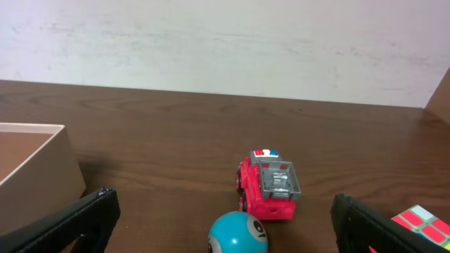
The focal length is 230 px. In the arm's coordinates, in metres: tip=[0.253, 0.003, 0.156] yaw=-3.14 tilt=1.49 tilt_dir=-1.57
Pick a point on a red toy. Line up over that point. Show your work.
Red toy: pixel (268, 199)
Spot straight below the gripper: below the image
Offset right in the image ≈ 0.045 m
Offset up in the image ≈ 0.098 m
Image right, in the arm's axes = (cos(yaw), sin(yaw)) = (cos(-3.14), sin(-3.14)) = (-1.000, -0.002)
Image up, in the arm's axes = (-sin(yaw), cos(yaw)) = (0.002, -1.000)
Move = offset right * image right + offset up * image up = 0.045 * (-1.000, -0.002) + 0.098 * (0.002, -1.000) = (-0.045, -0.098) m
Target = tip + move = (0.253, 0.003) + (-0.045, -0.098) = (0.208, -0.095) m
Length of the move = sqrt((-0.045)^2 + (-0.098)^2) = 0.108 m
Lined up before the move (within 0.02 m)? 0.108 >= 0.02, so no
